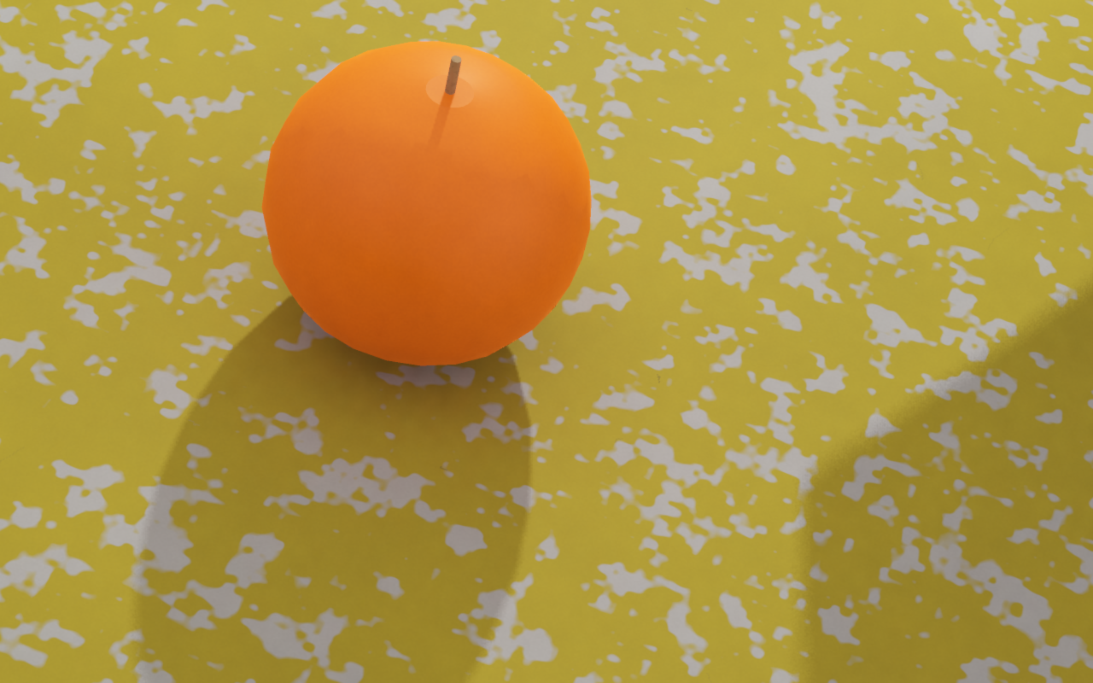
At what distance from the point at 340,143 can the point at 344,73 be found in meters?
0.024

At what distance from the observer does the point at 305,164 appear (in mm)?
694

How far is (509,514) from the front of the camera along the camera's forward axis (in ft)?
2.316

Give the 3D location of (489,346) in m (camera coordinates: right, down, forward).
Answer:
(-0.014, 0.001, 0.710)

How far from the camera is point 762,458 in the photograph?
73.3 cm

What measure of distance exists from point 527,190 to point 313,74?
0.133 metres

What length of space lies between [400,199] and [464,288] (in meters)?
0.026

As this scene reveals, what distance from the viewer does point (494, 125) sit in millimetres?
692

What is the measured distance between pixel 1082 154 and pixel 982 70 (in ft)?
0.135

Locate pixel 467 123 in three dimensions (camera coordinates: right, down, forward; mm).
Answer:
(-19, -52, 689)

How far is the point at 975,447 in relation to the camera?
74.9 cm

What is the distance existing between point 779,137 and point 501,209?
15.5 cm

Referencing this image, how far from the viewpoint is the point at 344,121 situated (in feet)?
2.267

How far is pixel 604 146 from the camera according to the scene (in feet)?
2.637

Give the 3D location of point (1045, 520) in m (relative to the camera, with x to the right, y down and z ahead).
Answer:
(0.126, 0.045, 0.736)

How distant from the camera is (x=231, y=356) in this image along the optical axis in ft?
2.381

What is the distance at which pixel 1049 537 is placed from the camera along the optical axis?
0.732 m

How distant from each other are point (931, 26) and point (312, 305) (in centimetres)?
24.9
